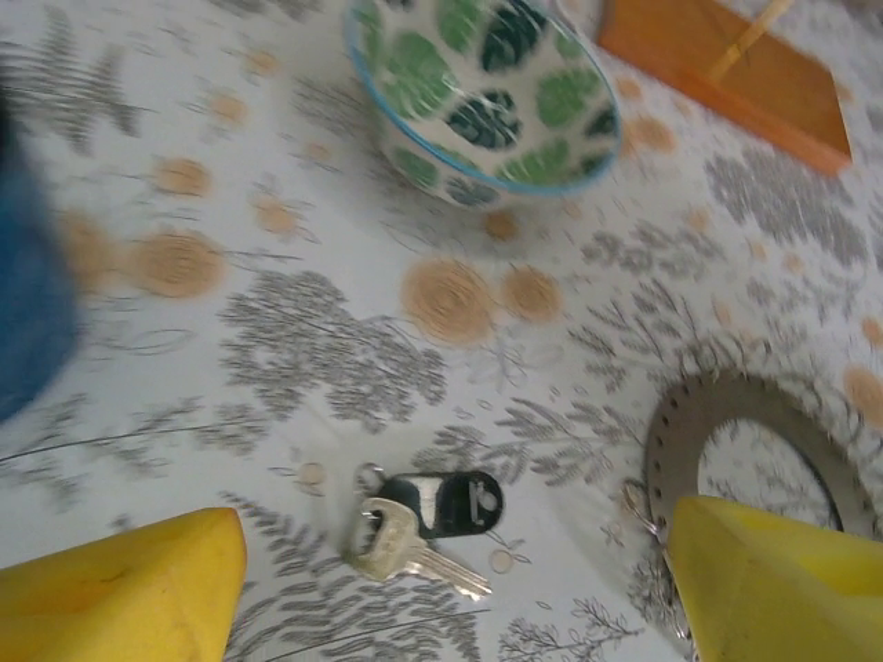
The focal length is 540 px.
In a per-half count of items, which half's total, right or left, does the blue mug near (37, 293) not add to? right
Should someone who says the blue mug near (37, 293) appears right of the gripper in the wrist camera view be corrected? yes
